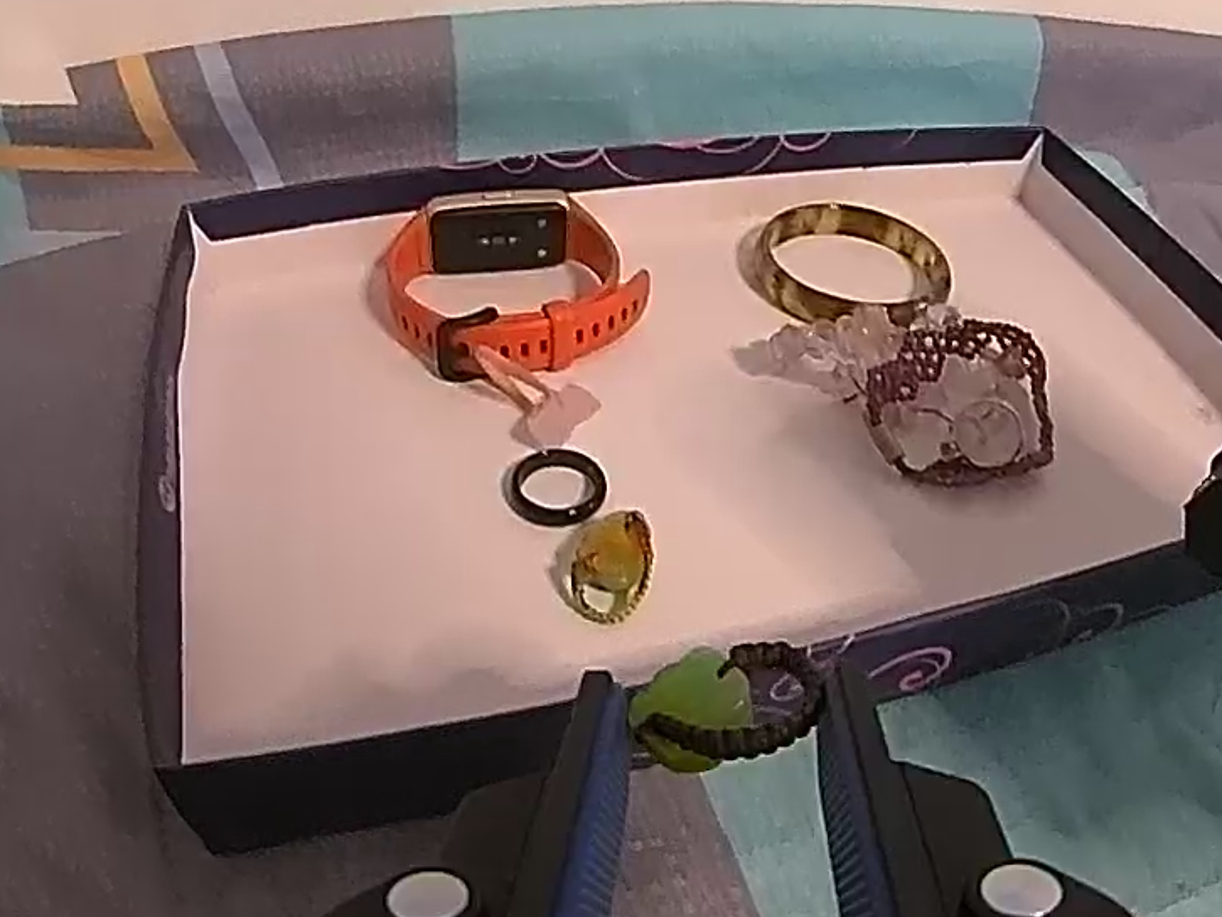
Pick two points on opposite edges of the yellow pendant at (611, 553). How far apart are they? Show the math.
Physical span: about 2.5 cm
Edge pixels: (598, 623), (620, 511)
Span in the image = sqrt((620 - 598)^2 + (623 - 511)^2) = 114 px
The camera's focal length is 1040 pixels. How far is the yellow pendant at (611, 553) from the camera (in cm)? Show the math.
Depth = focal length * physical span / span in the image = 1040 * 2.5 / 114 = 22.8 cm
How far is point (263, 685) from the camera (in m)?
0.192
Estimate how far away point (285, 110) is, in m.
0.334
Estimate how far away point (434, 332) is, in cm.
25.5
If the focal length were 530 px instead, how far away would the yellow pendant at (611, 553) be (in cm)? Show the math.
Depth = focal length * physical span / span in the image = 530 * 2.5 / 114 = 11.6 cm
